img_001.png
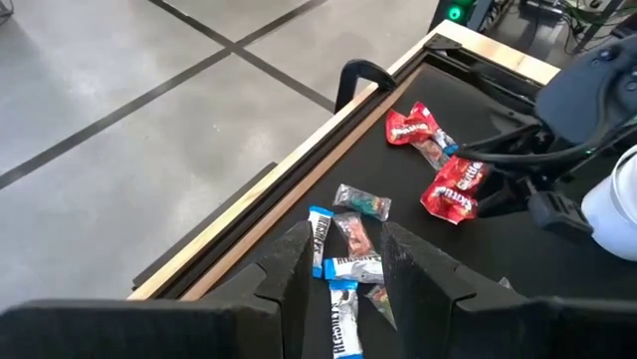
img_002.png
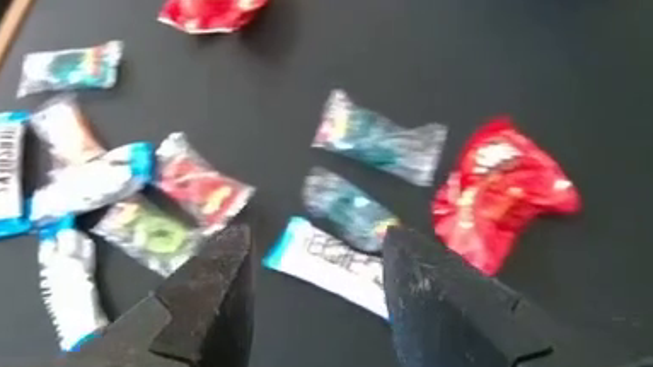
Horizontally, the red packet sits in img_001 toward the right.
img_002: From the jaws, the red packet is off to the left as seen in the photo.
